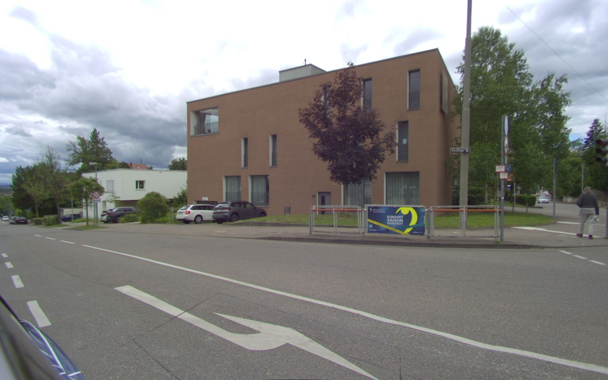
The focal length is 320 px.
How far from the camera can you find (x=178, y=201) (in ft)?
153

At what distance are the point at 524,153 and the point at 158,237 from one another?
20.3 metres

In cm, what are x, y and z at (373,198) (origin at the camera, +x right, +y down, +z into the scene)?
(502, 61, 2130)

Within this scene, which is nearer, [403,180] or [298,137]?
[403,180]

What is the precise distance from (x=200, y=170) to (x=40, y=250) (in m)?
18.9

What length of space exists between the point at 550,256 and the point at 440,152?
13.8 metres

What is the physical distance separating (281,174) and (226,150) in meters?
6.58

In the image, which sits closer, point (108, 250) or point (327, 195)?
point (108, 250)

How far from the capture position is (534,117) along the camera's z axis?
19286 millimetres

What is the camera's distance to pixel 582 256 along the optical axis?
7.45 m

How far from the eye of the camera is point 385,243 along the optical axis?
9854 millimetres

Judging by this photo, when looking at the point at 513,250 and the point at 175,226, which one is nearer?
the point at 513,250

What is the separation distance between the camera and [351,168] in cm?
1593

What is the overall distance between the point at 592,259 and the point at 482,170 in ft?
39.8

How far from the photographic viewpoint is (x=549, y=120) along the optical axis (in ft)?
61.7

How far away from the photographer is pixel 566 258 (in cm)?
735

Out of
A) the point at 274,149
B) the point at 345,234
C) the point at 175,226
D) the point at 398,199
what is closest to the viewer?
the point at 345,234

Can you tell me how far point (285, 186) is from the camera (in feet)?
82.8

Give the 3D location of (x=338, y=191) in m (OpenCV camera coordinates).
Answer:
(2.82, 0.17, 22.69)

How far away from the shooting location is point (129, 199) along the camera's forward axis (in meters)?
48.4

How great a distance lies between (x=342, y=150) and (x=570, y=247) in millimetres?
10347

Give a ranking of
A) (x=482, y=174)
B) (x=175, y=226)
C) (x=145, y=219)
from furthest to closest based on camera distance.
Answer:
(x=145, y=219) > (x=175, y=226) > (x=482, y=174)

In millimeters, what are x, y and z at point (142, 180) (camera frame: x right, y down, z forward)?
(-24724, -1292, 49729)
